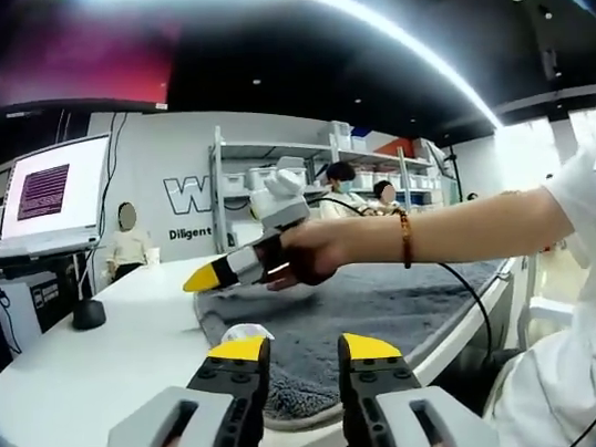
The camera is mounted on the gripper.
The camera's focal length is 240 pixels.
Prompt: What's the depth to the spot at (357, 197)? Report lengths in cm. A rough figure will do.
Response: 204 cm

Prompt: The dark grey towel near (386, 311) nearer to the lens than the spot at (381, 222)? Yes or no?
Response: Yes

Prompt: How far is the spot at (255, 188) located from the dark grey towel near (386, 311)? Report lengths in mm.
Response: 2334 mm

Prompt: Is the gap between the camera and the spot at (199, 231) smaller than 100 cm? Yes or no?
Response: No

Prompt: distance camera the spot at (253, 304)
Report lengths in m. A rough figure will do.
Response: 0.30 m

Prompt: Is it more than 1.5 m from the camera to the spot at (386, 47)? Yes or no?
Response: Yes

